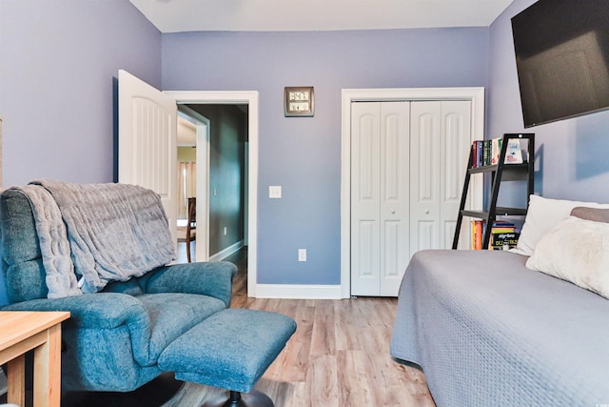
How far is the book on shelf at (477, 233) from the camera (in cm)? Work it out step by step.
Opposite edges: (477, 220), (477, 250)
Physical size ≈ 22.7 cm
Size in pixels = 250 - 220 = 30 px
Focal length ≈ 350 px
Depth = focal length × physical size / size in pixels = 350 × 22.7 / 30 = 264.8 cm
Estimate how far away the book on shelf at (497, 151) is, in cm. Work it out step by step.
Opposite edges: (496, 137), (496, 164)
Physical size ≈ 19.0 cm
Size in pixels = 164 - 137 = 27 px
Depth = focal length × physical size / size in pixels = 350 × 19.0 / 27 = 246.3 cm
